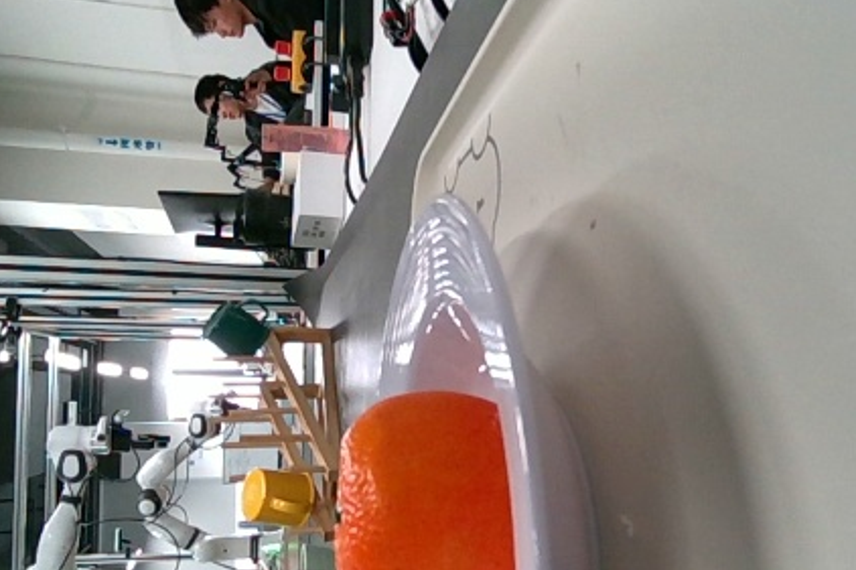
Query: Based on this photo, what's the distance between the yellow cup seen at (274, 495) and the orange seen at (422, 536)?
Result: 78.5 centimetres
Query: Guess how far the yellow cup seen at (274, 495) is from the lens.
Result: 94.7 centimetres
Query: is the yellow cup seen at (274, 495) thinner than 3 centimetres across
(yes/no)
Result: no
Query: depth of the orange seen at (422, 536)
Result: 20.7 centimetres
